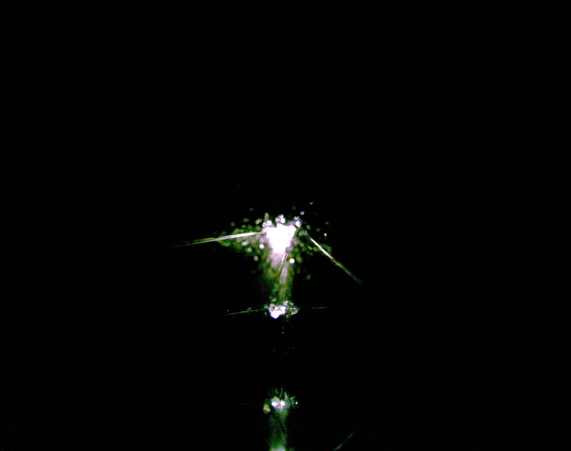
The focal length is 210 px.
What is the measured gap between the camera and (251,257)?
992 centimetres

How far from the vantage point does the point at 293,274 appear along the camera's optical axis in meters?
6.67

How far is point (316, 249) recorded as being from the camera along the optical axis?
13578mm

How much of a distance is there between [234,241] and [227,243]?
1.67 m

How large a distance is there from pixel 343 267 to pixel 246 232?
81.3ft

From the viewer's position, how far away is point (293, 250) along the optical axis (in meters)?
13.1

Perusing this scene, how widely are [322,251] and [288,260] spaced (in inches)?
156

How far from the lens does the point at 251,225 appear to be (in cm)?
3109

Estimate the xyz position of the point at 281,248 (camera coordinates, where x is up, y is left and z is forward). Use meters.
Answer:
(-1.60, 0.51, 14.08)

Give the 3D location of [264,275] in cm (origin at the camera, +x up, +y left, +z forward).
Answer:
(-156, 78, 661)

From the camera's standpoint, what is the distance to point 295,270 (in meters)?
7.24

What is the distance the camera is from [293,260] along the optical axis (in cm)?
933

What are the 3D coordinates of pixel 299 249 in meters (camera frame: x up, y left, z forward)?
(-1.59, -0.68, 13.81)

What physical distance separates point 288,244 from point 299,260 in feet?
26.0

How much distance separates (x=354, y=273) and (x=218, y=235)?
5940 cm

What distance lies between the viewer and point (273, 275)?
6711mm

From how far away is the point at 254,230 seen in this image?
31040 mm
